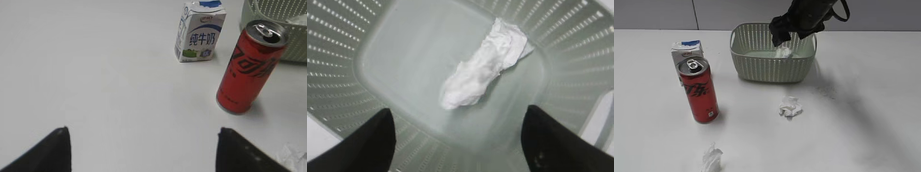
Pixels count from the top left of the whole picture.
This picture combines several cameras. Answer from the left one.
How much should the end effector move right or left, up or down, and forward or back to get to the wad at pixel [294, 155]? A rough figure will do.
right by 189 mm, then down by 144 mm, then forward by 184 mm

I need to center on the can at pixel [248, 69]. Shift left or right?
right

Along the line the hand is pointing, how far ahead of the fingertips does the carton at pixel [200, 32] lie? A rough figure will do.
350 mm

